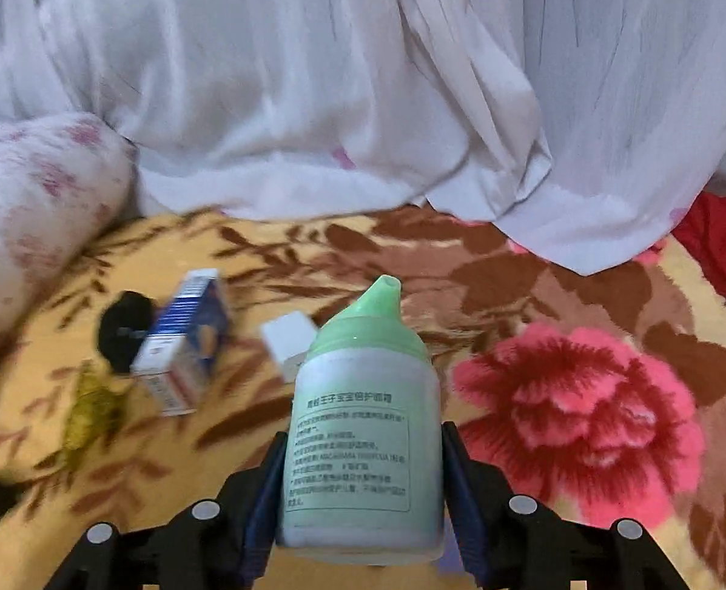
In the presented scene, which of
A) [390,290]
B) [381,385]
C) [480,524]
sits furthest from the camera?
[390,290]

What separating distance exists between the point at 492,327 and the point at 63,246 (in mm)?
583

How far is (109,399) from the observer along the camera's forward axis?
0.807ft

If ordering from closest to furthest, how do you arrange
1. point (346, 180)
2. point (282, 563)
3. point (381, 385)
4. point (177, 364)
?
1. point (381, 385)
2. point (282, 563)
3. point (177, 364)
4. point (346, 180)

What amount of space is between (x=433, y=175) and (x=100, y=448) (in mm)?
436

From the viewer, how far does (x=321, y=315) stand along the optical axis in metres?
0.320

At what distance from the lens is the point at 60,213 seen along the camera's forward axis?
0.405 metres

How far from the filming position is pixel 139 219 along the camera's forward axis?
1.947 feet

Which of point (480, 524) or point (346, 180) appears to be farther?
point (346, 180)

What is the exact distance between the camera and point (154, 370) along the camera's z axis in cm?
21.5

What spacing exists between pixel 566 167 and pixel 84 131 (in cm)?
72.0

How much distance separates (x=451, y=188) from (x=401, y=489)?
39.7 centimetres

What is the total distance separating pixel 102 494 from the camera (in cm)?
19.5

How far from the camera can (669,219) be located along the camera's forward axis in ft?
0.896

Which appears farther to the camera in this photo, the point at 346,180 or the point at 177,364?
the point at 346,180

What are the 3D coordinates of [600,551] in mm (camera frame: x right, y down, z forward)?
(52, 53, 53)

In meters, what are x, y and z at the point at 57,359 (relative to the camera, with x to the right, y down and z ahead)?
(-0.338, 0.056, 0.306)

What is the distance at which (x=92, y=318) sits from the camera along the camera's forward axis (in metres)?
0.364

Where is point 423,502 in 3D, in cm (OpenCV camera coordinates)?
(1.4, 4.8, 7.7)

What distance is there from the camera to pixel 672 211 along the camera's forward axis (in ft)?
0.880

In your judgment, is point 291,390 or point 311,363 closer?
point 311,363

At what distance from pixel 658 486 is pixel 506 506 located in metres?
0.193

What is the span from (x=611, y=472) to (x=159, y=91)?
2.219 ft
